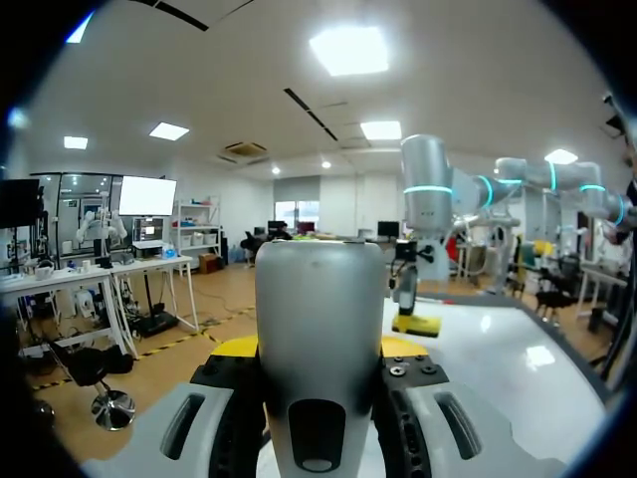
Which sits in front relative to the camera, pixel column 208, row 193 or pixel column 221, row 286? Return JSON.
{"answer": "pixel column 221, row 286"}
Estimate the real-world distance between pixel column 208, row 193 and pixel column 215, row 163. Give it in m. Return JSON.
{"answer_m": 0.77}
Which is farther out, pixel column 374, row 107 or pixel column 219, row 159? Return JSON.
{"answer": "pixel column 219, row 159"}
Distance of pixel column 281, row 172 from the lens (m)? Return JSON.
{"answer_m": 5.14}
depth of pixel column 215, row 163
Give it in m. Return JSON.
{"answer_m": 4.40}
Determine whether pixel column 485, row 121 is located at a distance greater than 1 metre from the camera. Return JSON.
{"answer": true}
